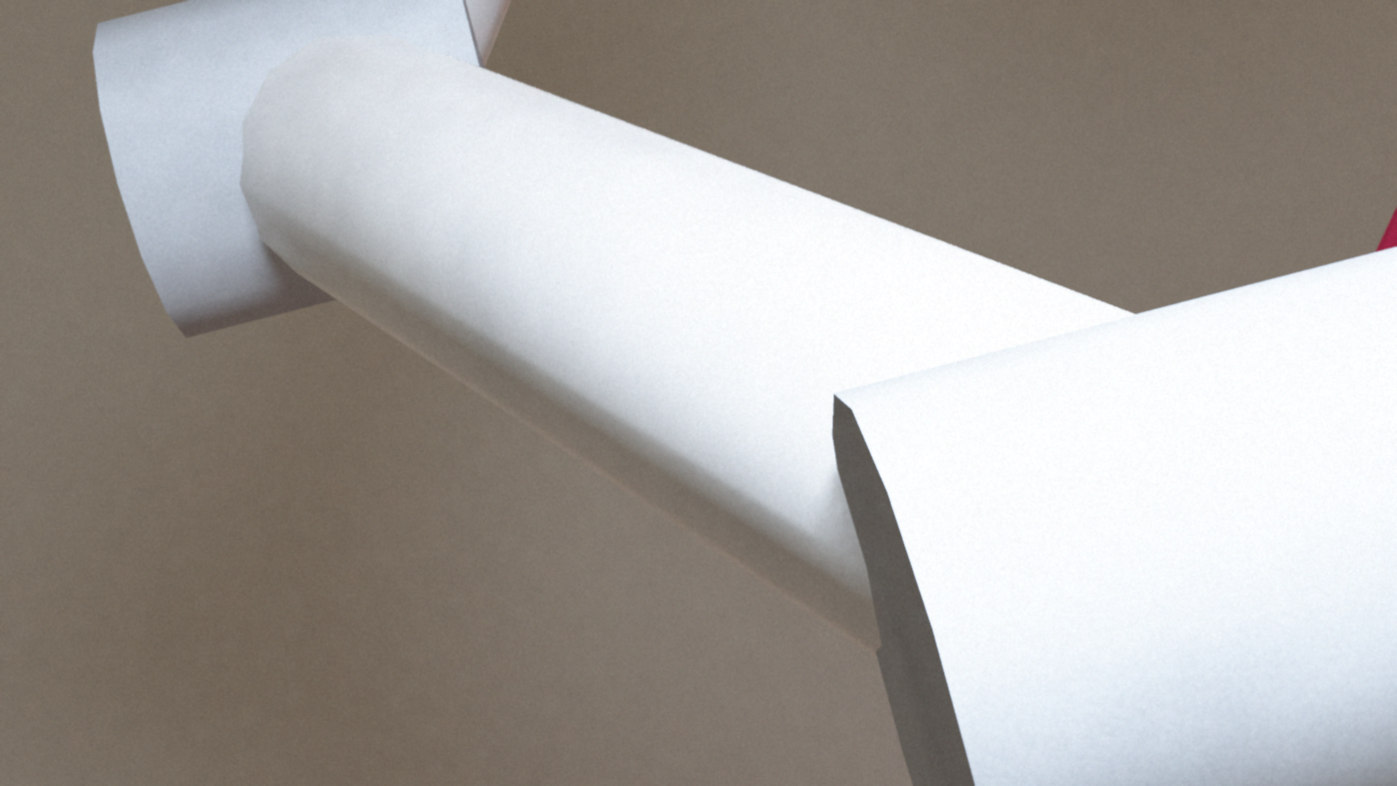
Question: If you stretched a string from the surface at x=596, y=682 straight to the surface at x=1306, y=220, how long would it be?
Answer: 61.9 cm

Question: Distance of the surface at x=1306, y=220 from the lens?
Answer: 162.6 cm

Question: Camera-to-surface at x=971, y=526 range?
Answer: 26.2 cm

